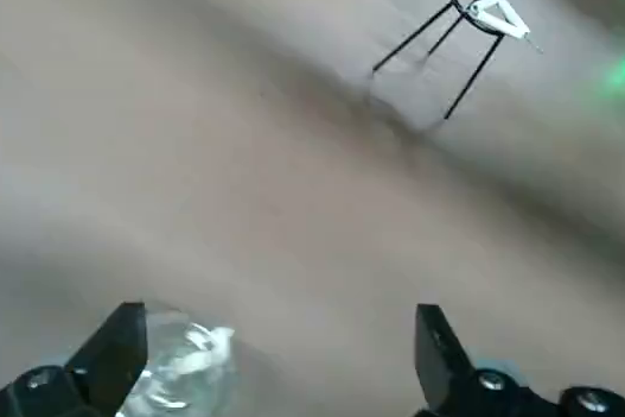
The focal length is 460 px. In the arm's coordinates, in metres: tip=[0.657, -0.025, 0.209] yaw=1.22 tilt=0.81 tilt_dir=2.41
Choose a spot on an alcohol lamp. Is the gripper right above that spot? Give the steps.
Alcohol lamp: at (182, 370)
Spot straight below the gripper: (191, 397)
Offset right in the image ≈ -0.009 m
Offset up in the image ≈ 0.017 m
Image right, in the arm's axes = (cos(yaw), sin(yaw)) = (cos(1.22), sin(1.22)) = (0.344, 0.939)
Image up, in the arm's axes = (-sin(yaw), cos(yaw)) = (-0.939, 0.344)
Move = offset right * image right + offset up * image up = -0.009 * (0.344, 0.939) + 0.017 * (-0.939, 0.344) = (-0.019, -0.003) m
Target = tip + move = (0.657, -0.025) + (-0.019, -0.003) = (0.638, -0.028) m
Length of the move = sqrt((-0.019)^2 + (-0.003)^2) = 0.019 m
Lined up (within 0.02 m)? 0.019 < 0.02, so yes
